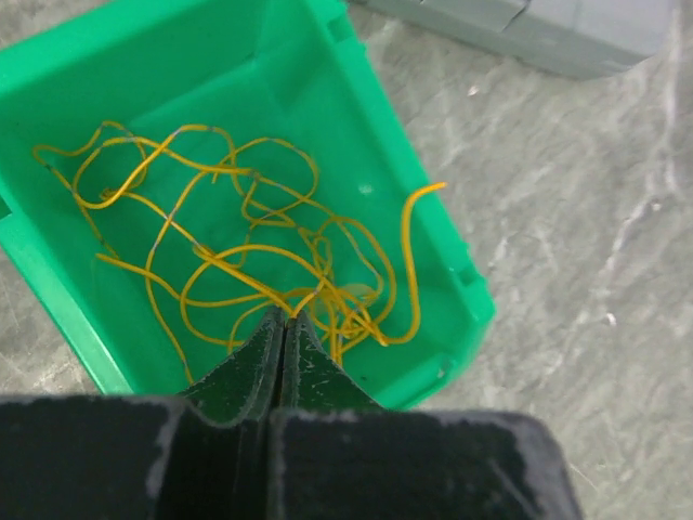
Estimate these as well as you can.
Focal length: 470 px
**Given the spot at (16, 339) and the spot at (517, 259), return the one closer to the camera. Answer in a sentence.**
From the camera's viewpoint, the closer of the spot at (16, 339) and the spot at (517, 259) is the spot at (16, 339).

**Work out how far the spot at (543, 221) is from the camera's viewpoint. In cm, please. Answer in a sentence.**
The camera is separated from the spot at (543, 221) by 26.4 centimeters.

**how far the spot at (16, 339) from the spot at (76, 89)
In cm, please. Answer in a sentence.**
The direct distance between the spot at (16, 339) and the spot at (76, 89) works out to 11.5 centimeters.

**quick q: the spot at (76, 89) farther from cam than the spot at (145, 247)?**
Nope

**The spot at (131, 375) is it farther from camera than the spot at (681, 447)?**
Nope

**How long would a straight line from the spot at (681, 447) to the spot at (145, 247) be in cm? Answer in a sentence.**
The 3D distance between the spot at (681, 447) and the spot at (145, 247) comes to 33.4 centimeters.

